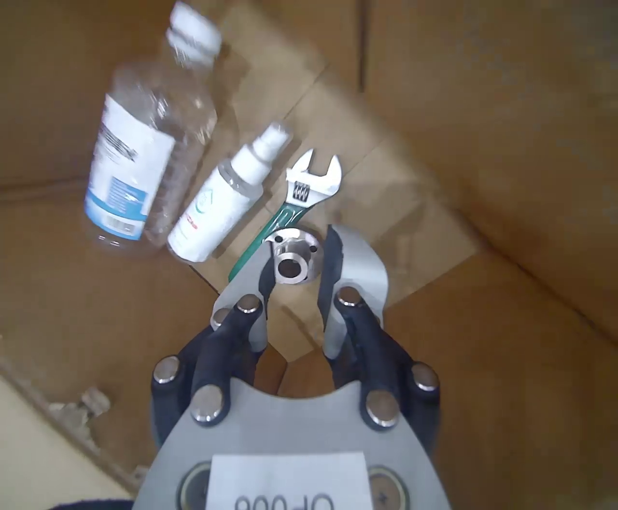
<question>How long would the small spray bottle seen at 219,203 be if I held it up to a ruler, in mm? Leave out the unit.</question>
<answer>135</answer>
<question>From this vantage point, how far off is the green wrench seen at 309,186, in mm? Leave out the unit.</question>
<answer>177</answer>
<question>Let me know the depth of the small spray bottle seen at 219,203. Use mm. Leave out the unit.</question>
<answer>171</answer>
